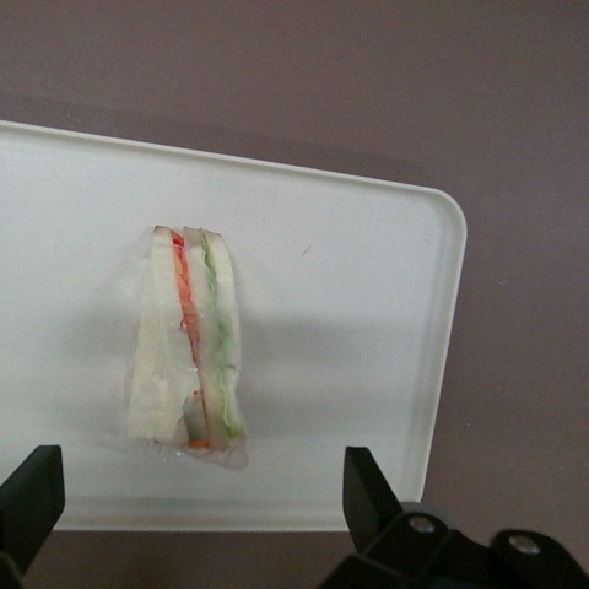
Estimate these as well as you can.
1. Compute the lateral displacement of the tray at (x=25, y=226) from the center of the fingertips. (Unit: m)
0.122 metres to the left.
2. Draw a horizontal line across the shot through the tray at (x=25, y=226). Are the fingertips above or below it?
Below.
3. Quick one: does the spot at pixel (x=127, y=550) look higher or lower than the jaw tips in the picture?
Lower.
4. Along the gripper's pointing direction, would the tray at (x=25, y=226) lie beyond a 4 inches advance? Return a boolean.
True
